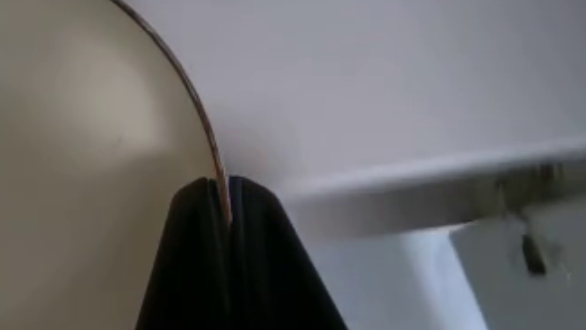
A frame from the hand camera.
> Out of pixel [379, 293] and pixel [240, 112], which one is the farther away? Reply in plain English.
Out of pixel [379, 293] and pixel [240, 112], the one further from the camera is pixel [379, 293].
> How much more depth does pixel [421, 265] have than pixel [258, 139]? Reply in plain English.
From the camera, pixel [421, 265] is more distant than pixel [258, 139] by 0.348m.
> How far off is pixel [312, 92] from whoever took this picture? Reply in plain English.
The depth of pixel [312, 92] is 0.251m.
